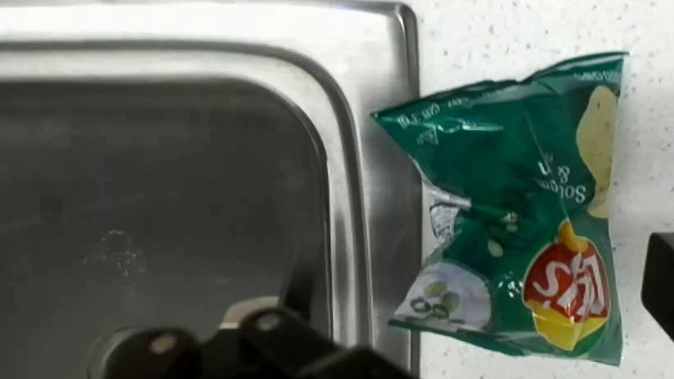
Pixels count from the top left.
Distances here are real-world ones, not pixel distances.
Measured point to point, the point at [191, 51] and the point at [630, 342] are 289 millimeters apart.
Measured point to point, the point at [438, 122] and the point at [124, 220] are 317 millimeters apart.
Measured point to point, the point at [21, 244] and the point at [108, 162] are 107 millimeters apart.
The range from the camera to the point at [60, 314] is 518 millimeters.
